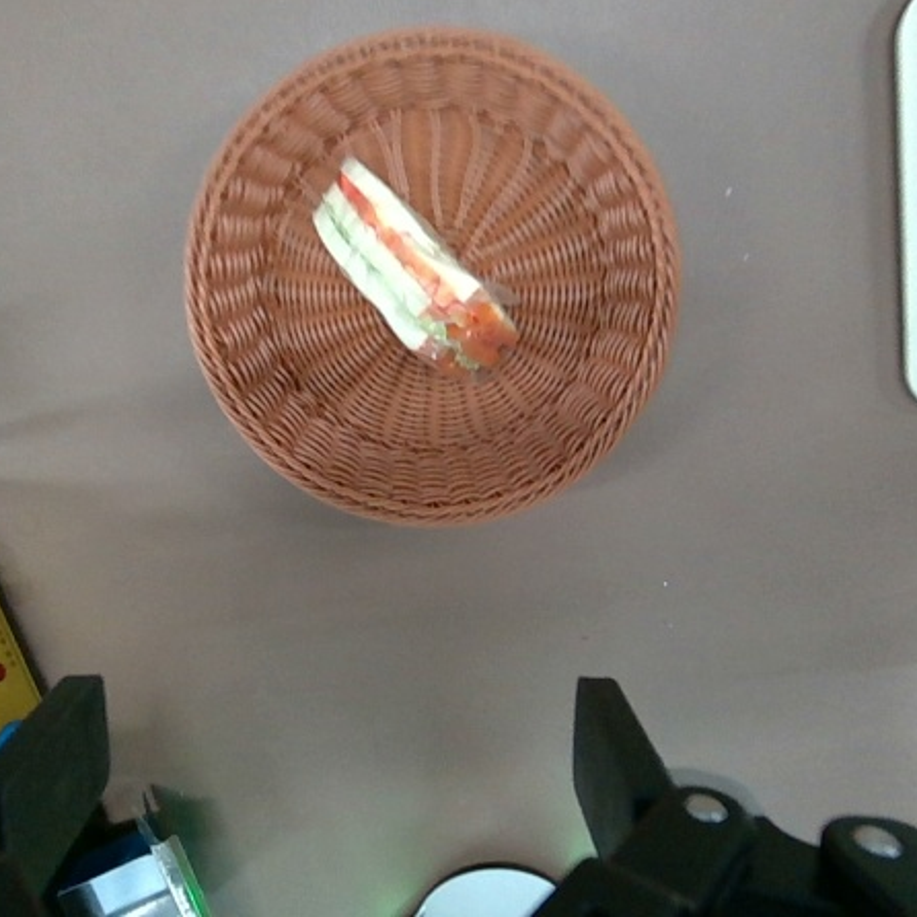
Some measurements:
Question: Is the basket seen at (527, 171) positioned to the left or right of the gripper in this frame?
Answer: right

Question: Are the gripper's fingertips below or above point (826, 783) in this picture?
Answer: above

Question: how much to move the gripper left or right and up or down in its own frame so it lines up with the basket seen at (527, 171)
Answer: right by 8.8 cm and up by 15.7 cm

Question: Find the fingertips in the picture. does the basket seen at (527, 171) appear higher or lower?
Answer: higher

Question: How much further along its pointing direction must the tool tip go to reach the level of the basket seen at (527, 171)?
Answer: approx. 35.7 cm

